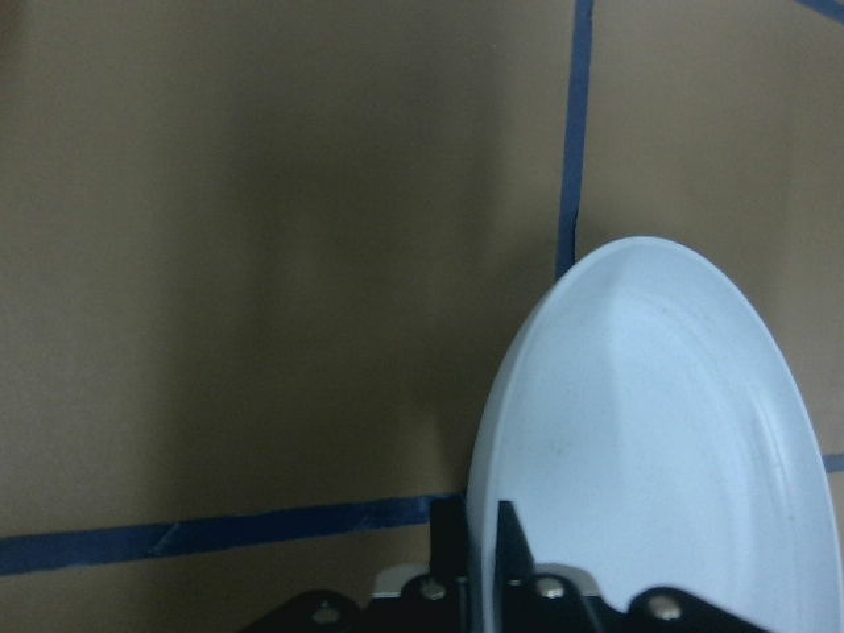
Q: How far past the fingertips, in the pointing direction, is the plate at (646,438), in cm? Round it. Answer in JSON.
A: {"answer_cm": 7}
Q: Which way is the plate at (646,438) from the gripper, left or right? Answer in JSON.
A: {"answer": "right"}
